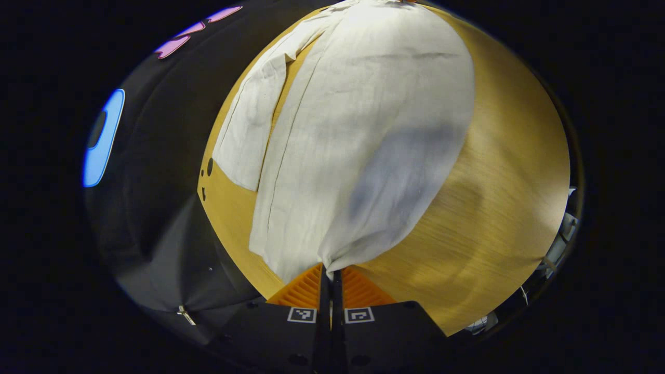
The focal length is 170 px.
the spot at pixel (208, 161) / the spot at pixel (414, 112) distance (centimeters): 51.7
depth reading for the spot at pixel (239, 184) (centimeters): 24.3
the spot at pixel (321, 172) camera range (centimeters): 14.4
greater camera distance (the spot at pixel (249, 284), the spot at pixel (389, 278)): spot at pixel (249, 284)
